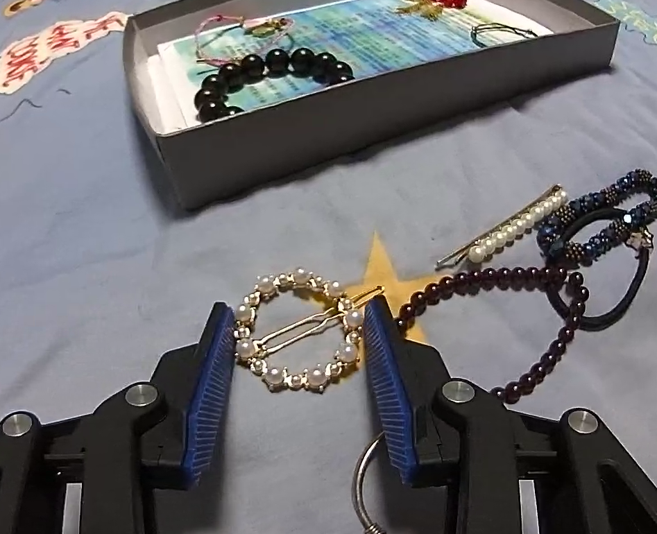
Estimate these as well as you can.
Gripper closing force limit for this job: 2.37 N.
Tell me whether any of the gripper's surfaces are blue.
Yes, the jaw pads are.
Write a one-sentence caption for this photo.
A robot gripper reaches for a hair accessory among beaded jewelry laid out on a patterned cloth.
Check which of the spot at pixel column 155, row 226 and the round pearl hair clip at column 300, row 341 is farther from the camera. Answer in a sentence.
Comparing the round pearl hair clip at column 300, row 341 and the spot at pixel column 155, row 226, the more distant object is the spot at pixel column 155, row 226.
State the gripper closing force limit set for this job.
The gripper closing force limit is 2.37 N.
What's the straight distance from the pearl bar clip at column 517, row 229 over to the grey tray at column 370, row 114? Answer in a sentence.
A string stretched from the pearl bar clip at column 517, row 229 to the grey tray at column 370, row 114 would measure 7.4 cm.
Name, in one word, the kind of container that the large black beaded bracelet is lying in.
Box
